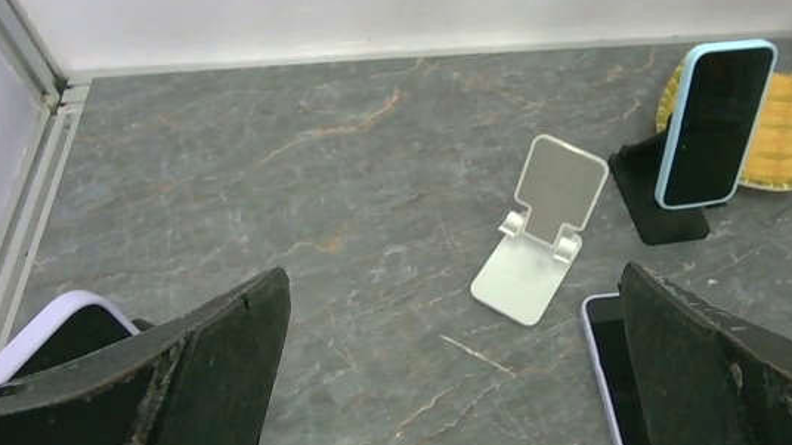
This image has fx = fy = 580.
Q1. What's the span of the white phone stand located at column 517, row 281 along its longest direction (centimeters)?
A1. 15.2 cm

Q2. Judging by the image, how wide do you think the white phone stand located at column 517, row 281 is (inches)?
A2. 2.7 in

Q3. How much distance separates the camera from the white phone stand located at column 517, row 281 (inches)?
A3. 20.1 in

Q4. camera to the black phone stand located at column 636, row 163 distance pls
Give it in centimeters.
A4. 60.1 cm

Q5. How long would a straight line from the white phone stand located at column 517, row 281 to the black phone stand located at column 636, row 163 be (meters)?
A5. 0.194 m

